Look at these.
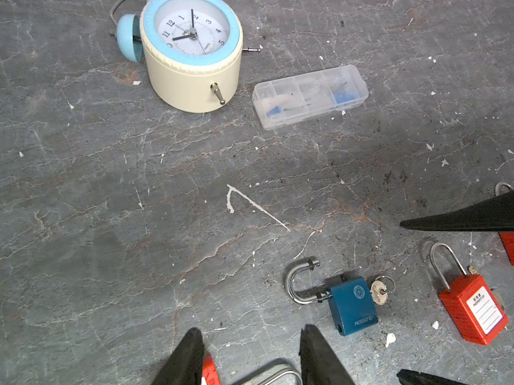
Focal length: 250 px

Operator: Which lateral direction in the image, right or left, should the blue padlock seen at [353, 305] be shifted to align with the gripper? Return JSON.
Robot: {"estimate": "left"}
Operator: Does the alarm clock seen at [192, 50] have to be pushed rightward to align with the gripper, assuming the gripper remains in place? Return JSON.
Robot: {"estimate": true}
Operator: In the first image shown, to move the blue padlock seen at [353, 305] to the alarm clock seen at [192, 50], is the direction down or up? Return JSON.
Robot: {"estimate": "up"}
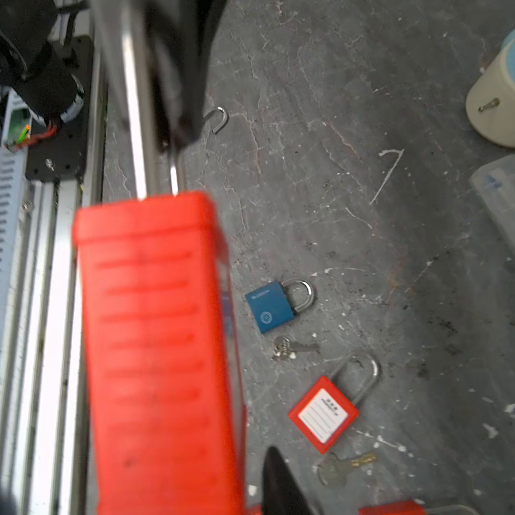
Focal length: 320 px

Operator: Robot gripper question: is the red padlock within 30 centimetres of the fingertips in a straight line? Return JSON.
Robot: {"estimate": true}
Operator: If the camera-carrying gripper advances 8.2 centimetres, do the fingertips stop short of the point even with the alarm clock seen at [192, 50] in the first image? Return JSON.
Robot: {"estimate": true}
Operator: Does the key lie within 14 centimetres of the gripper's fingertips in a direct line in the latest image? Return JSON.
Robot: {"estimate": false}
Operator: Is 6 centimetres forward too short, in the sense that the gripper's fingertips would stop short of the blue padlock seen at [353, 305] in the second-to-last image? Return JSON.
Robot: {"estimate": true}
